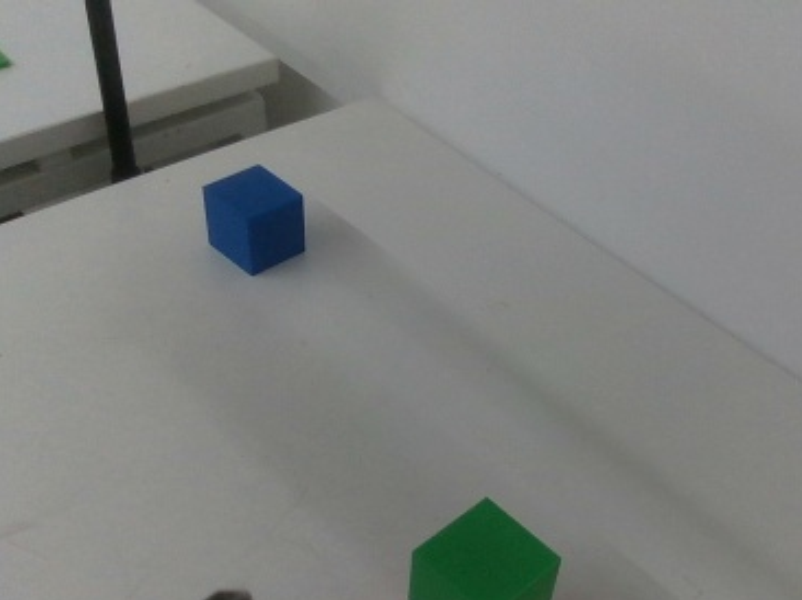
For horizontal centring in the image, the blue cube @ (x=255, y=228) has to move to the right.
the depth move for the blue cube @ (x=255, y=228) to reach the green cube @ (x=485, y=570), relative to the camera, is closer
Vertical direction in the photo, the green cube @ (x=485, y=570) to the blue cube @ (x=255, y=228): up.
